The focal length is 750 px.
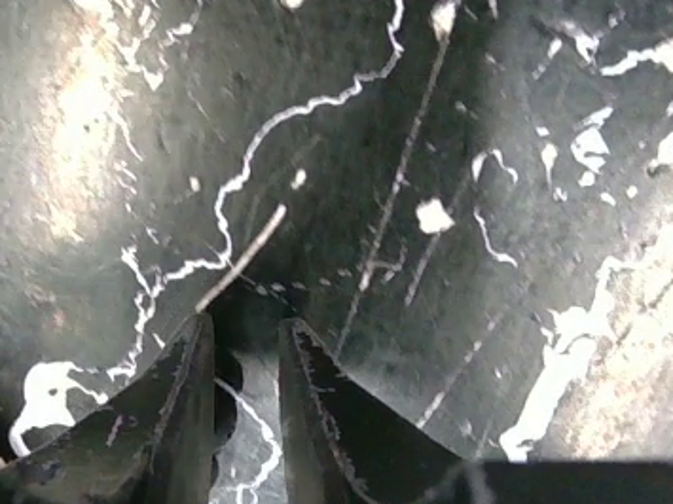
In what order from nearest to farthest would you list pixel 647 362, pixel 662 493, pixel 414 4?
1. pixel 662 493
2. pixel 414 4
3. pixel 647 362

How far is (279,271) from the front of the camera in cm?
14.8

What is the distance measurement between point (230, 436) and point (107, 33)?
88 mm

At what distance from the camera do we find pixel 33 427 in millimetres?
162

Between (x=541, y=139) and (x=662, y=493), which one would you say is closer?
(x=662, y=493)

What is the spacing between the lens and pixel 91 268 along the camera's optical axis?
149mm

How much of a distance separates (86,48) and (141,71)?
11 mm

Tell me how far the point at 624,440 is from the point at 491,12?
0.090 m

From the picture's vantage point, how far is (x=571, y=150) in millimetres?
139

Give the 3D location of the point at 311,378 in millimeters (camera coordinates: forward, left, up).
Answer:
(108, 4, -18)

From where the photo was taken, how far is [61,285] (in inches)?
5.91

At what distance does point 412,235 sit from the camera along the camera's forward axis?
14.5 centimetres

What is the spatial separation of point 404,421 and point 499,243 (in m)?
0.062

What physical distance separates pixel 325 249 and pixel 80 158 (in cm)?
5.1

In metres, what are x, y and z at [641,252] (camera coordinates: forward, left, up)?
(0.145, -0.056, 0.000)

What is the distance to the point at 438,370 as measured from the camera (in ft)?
0.507

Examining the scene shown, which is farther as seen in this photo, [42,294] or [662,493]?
[42,294]

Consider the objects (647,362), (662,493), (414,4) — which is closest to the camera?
(662,493)

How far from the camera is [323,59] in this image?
0.441ft

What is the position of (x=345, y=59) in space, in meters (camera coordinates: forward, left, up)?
(0.134, -0.001, 0.035)

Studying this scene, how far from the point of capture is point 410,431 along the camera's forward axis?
9.1 cm
